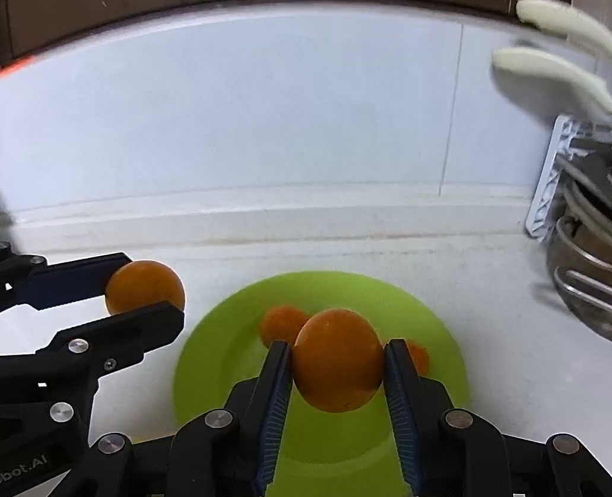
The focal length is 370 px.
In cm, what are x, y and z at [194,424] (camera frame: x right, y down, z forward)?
(-2.6, 4.0, 7.5)

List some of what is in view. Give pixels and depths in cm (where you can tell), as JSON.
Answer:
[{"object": "small orange", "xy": [282, 325], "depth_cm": 27.1}, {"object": "lime-green plate", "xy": [226, 378]}]

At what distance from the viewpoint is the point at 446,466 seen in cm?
6.4

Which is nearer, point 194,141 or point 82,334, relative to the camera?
point 82,334

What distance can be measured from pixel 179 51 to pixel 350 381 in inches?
12.96

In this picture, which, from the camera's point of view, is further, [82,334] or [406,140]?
[406,140]

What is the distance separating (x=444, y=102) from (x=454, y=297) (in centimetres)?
19.9

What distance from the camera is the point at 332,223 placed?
15.92 inches

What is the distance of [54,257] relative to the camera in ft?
1.354

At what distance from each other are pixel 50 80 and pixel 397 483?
1.594 feet

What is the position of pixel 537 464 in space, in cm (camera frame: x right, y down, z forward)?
(4.9, 4.8, 5.8)

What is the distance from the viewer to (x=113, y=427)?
23.5cm

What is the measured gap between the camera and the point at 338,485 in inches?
7.59

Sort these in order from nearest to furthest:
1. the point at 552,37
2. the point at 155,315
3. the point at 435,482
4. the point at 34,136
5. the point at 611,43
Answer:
the point at 435,482, the point at 155,315, the point at 611,43, the point at 552,37, the point at 34,136

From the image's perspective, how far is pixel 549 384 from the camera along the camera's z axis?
0.801 feet

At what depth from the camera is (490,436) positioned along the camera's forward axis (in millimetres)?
65

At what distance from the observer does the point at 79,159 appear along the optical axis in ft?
1.185

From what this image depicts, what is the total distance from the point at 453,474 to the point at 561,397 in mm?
260
